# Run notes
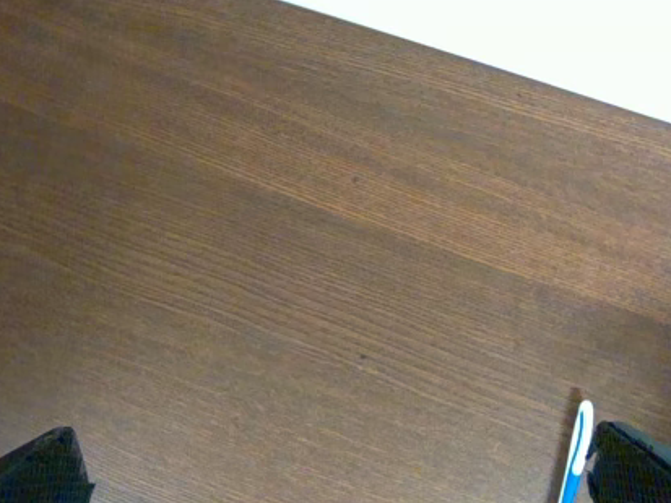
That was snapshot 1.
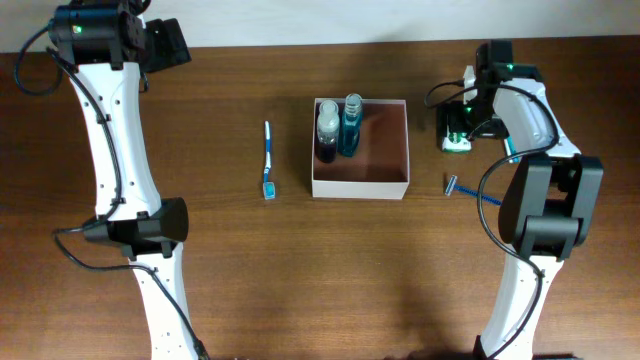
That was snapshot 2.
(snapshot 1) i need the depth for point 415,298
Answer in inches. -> ~14.8 inches
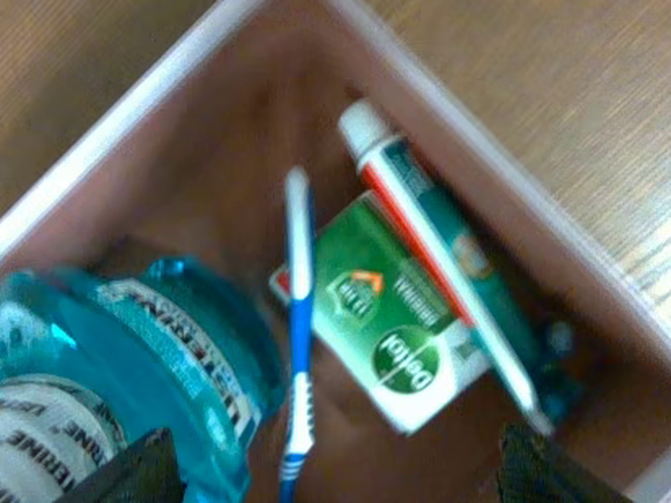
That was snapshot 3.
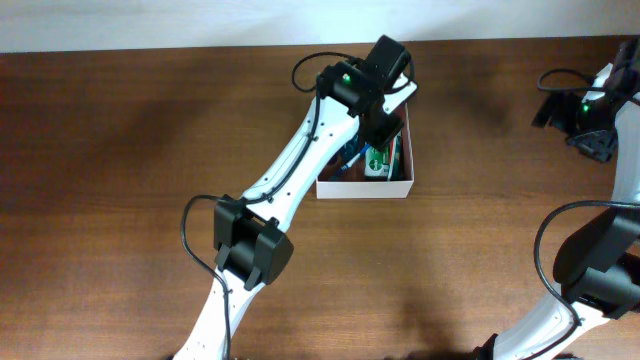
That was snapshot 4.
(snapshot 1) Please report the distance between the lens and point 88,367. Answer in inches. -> ~14.7 inches
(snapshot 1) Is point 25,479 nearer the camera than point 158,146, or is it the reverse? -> Point 25,479
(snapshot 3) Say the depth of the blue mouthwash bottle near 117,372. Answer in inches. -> ~4.6 inches
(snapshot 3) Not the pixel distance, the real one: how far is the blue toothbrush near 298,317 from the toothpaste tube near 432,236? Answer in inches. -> ~2.4 inches
